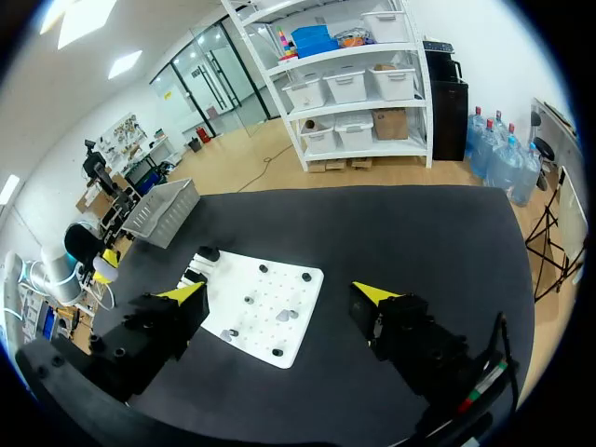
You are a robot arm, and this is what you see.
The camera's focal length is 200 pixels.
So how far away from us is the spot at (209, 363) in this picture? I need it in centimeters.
~24.0 centimeters.

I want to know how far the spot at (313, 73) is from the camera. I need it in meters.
~1.426 meters.

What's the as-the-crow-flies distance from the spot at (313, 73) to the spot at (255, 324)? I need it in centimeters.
~189.8 centimeters.

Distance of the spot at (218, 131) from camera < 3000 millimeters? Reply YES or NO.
NO.

